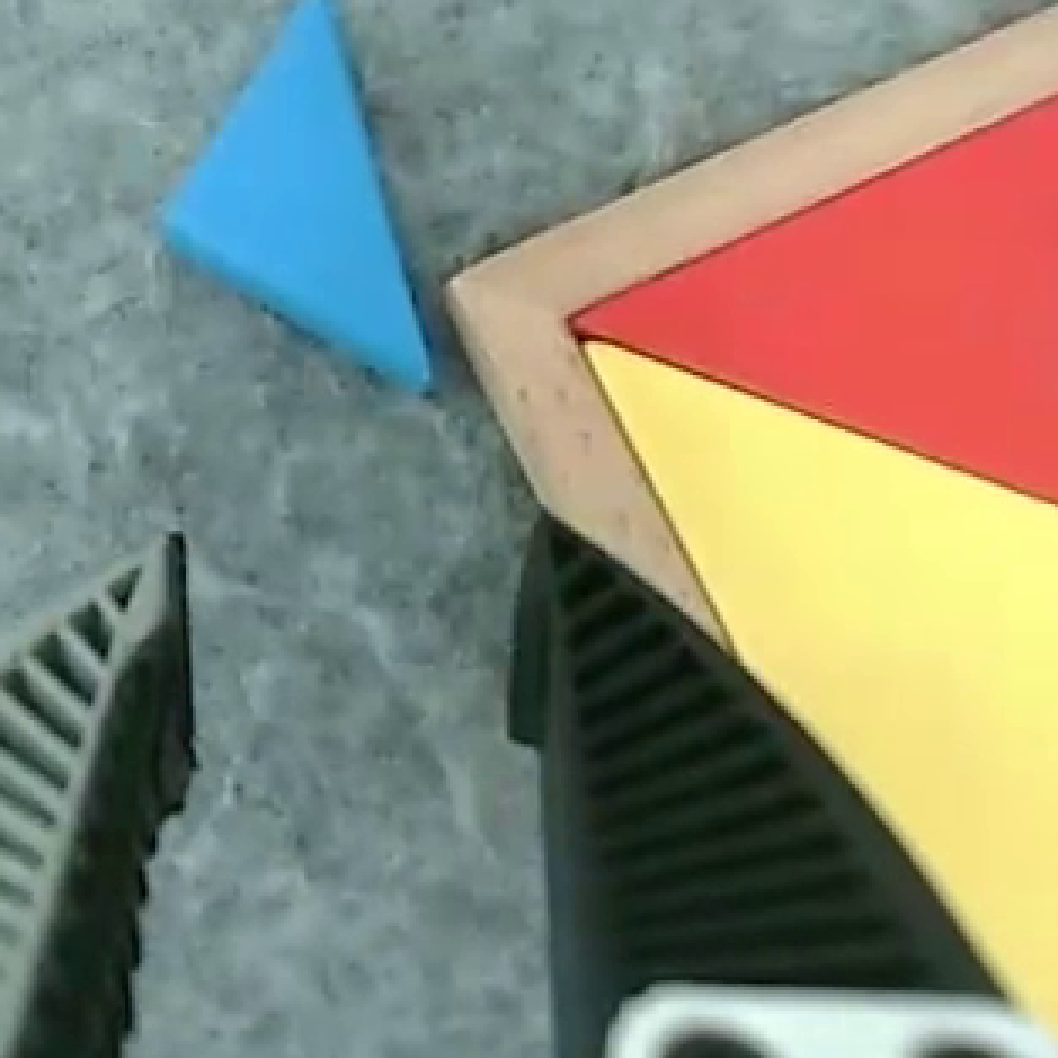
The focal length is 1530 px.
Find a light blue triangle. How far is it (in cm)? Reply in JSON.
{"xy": [278, 211], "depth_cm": 15.9}
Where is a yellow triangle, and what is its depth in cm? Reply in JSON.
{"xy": [954, 630], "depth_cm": 15.7}
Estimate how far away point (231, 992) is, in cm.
15.0
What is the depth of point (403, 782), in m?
0.16
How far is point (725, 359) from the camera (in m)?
0.16
